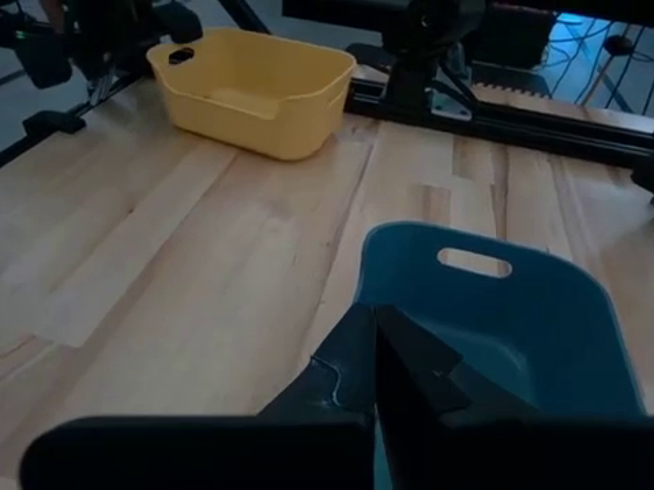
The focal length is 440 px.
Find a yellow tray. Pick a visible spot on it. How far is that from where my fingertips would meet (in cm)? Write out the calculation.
Where the fingertips would meet: pixel (369, 321), depth ≈ 10.9 cm
Yellow tray: pixel (256, 89), depth ≈ 55.3 cm
Forward = object depth - fingertip depth = 55.3 - 10.9 = 44.4 cm
Right of the fingertips ≈ -9.8 cm
Down from the fingertips ≈ -21.6 cm
Total distance = √(forward² + right² + down²) = √(44.4² + (-9.8)² + (-21.6)²) = 50.3 cm
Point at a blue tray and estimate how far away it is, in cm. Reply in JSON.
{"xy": [529, 324], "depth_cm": 29.5}
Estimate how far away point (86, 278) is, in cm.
32.7
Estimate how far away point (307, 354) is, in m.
0.30
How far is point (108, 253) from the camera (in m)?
0.35
